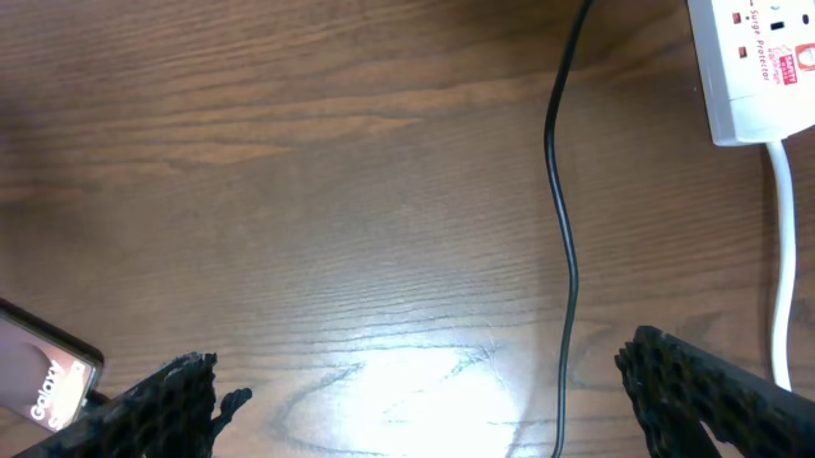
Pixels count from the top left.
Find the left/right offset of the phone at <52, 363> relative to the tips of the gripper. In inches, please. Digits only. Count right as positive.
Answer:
-11.7
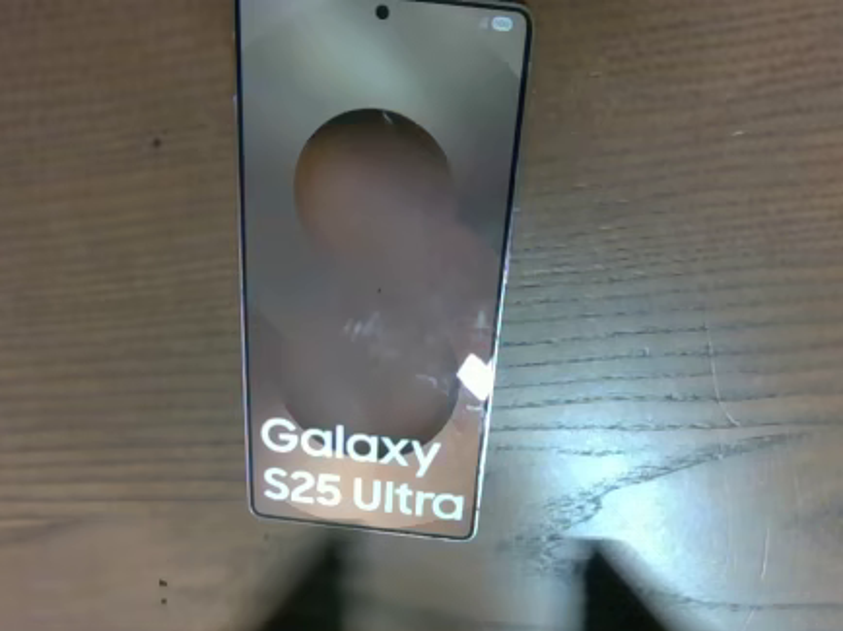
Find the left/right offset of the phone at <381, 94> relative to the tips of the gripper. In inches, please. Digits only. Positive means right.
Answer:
-1.0
